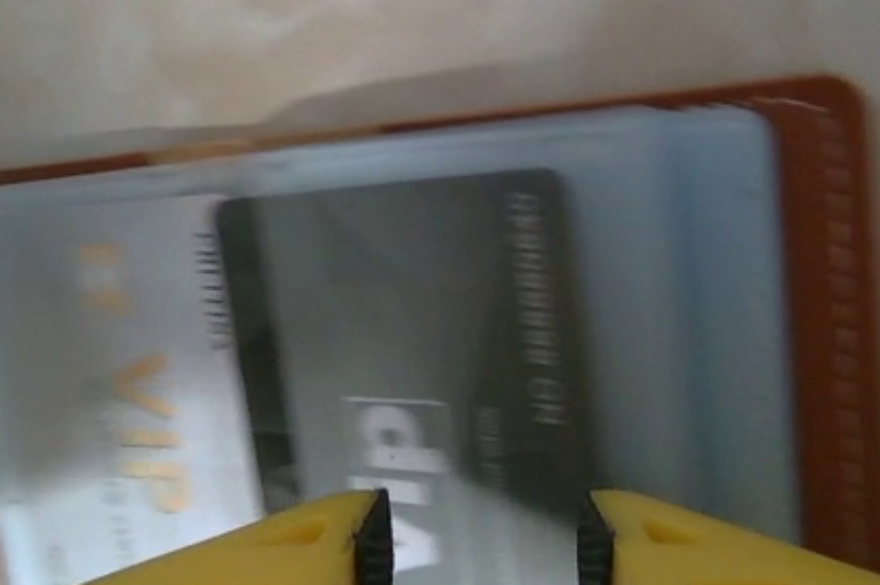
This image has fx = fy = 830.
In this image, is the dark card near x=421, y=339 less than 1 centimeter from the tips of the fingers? No
